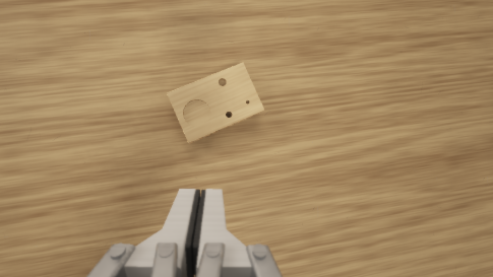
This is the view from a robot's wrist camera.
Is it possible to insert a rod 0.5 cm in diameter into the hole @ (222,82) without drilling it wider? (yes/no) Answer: yes
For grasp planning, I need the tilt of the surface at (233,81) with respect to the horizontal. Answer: ~0 deg
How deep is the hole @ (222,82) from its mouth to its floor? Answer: ~0.8 cm
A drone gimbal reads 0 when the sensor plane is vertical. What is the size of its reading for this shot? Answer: ~80 deg
